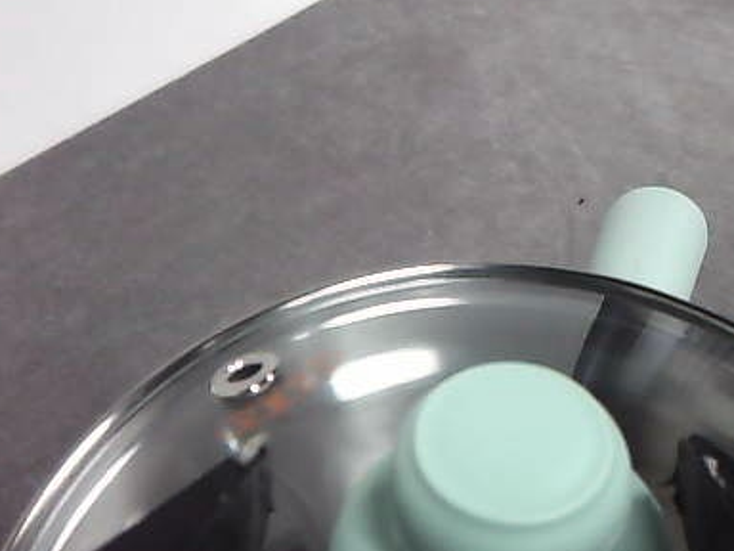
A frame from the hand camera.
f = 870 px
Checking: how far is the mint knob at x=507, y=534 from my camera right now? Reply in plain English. The depth of the mint knob at x=507, y=534 is 102 mm.
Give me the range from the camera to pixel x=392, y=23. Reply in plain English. The range from the camera to pixel x=392, y=23 is 630 mm.
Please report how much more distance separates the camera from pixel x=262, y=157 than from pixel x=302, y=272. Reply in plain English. Pixel x=262, y=157 sits deeper in the scene than pixel x=302, y=272, by 81 mm.
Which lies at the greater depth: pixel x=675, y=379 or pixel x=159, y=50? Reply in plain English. Of pixel x=675, y=379 and pixel x=159, y=50, the more distant from the viewpoint is pixel x=159, y=50.
